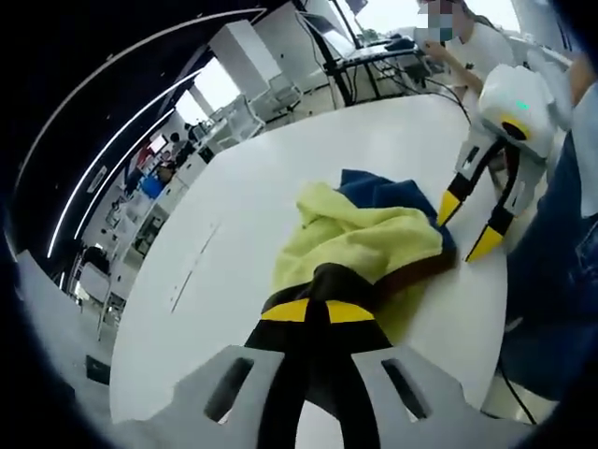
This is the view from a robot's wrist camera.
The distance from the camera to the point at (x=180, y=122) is 233.3 inches.
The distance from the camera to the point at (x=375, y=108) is 19.0 inches.
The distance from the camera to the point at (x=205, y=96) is 200.9 inches.
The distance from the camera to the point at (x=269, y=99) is 122.3 inches.
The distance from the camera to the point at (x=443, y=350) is 4.9 inches.
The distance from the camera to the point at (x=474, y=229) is 7.1 inches.
